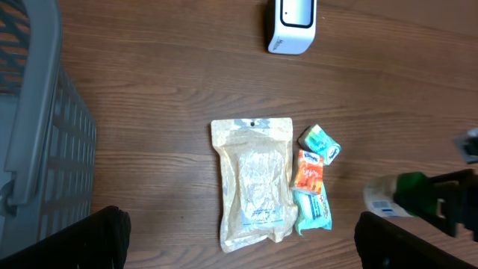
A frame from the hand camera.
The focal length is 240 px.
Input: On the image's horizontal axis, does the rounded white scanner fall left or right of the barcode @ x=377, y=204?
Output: Left
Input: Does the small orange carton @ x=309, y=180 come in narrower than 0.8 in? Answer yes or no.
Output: No
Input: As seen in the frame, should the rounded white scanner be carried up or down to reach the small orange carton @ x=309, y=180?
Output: Down
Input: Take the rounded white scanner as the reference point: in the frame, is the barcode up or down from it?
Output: Down
